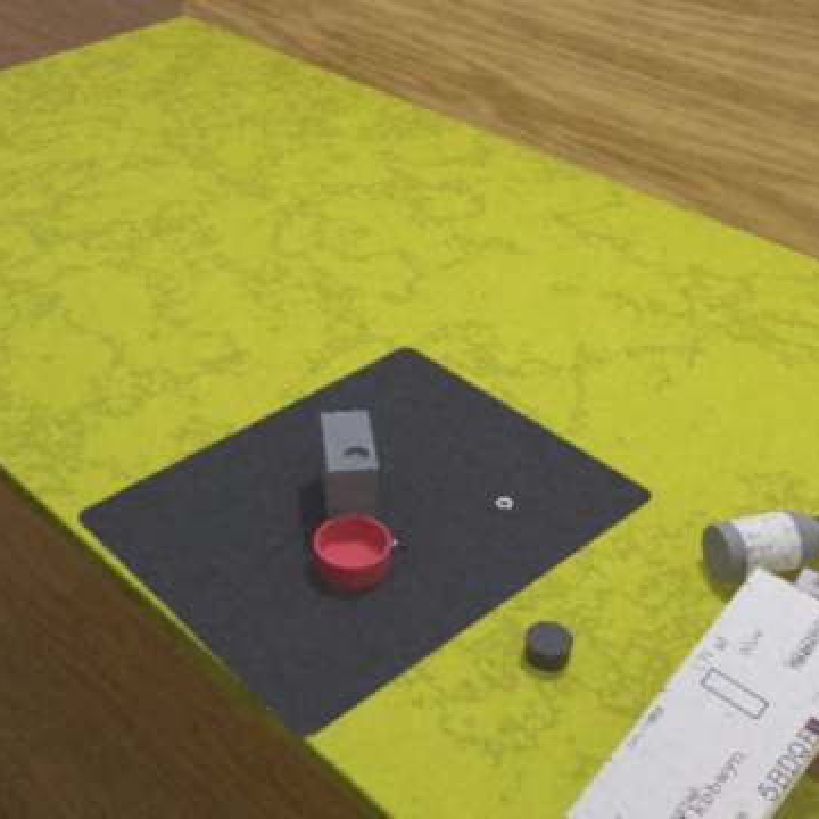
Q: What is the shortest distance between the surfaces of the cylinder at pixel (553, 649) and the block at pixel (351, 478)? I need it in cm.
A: 18
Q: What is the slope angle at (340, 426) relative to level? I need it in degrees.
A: 0
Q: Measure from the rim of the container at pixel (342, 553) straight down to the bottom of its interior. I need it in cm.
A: 2
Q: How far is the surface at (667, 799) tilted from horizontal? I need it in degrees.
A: 23
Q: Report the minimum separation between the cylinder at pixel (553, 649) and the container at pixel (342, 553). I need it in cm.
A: 14
